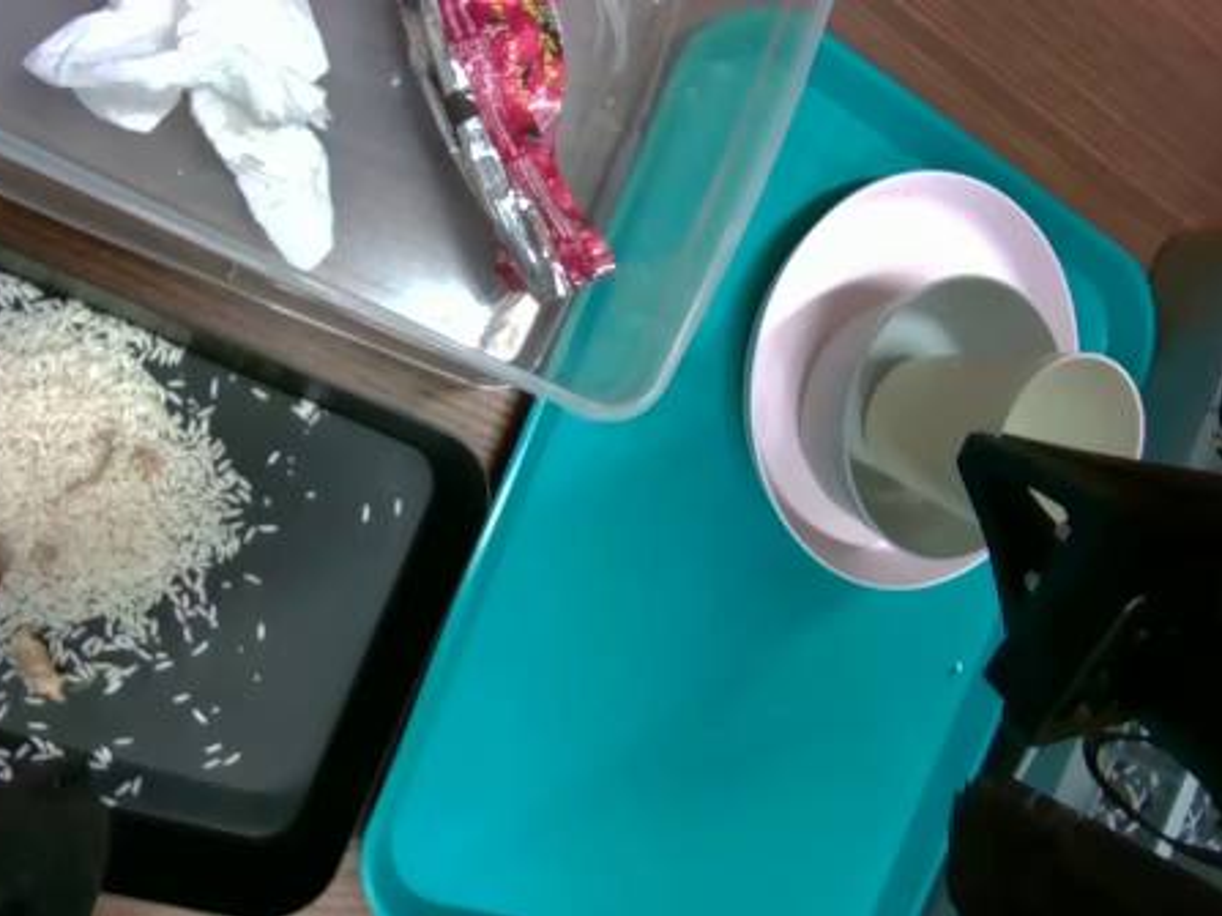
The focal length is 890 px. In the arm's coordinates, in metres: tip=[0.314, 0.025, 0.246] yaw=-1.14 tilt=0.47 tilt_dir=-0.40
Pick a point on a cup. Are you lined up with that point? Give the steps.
Cup: at (1053, 397)
Spot straight below the gripper: (289, 492)
Offset right in the picture ≈ 0.274 m
Offset up in the picture ≈ 0.037 m
Picture right, in the arm's axes = (cos(yaw), sin(yaw)) = (cos(-1.14), sin(-1.14)) = (0.418, -0.909)
Picture up, in the arm's axes = (-sin(yaw), cos(yaw)) = (0.909, 0.418)
Move = offset right * picture right + offset up * picture up = 0.274 * (0.418, -0.909) + 0.037 * (0.909, 0.418) = (0.148, -0.234) m
Goal = tip + move = (0.314, 0.025) + (0.148, -0.234) = (0.462, -0.209) m
Distance to move = sqrt(0.148^2 + (-0.234)^2) = 0.277 m
Lined up (within 0.02 m)? 0.277 >= 0.02, so no
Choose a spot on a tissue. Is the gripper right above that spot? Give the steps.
Tissue: at (228, 53)
Spot straight below the gripper: (289, 492)
Offset right in the picture ≈ -0.018 m
Offset up in the picture ≈ 0.137 m
Picture right, in the arm's axes = (cos(yaw), sin(yaw)) = (cos(-1.14), sin(-1.14)) = (0.418, -0.909)
Picture up, in the arm's axes = (-sin(yaw), cos(yaw)) = (0.909, 0.418)
Move = offset right * picture right + offset up * picture up = -0.018 * (0.418, -0.909) + 0.137 * (0.909, 0.418) = (0.117, 0.074) m
Goal = tip + move = (0.314, 0.025) + (0.117, 0.074) = (0.431, 0.099) m
Distance to move = sqrt(0.117^2 + 0.074^2) = 0.138 m
Lined up (within 0.02 m)? 0.138 >= 0.02, so no
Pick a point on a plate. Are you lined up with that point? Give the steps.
Plate: at (925, 228)
Spot straight below the gripper: (289, 492)
Offset right in the picture ≈ 0.280 m
Offset up in the picture ≈ 0.110 m
Picture right, in the arm's axes = (cos(yaw), sin(yaw)) = (cos(-1.14), sin(-1.14)) = (0.418, -0.909)
Picture up, in the arm's axes = (-sin(yaw), cos(yaw)) = (0.909, 0.418)
Move = offset right * picture right + offset up * picture up = 0.280 * (0.418, -0.909) + 0.110 * (0.909, 0.418) = (0.217, -0.209) m
Goal = tip + move = (0.314, 0.025) + (0.217, -0.209) = (0.531, -0.184) m
Distance to move = sqrt(0.217^2 + (-0.209)^2) = 0.301 m
Lined up (within 0.02 m)? 0.301 >= 0.02, so no
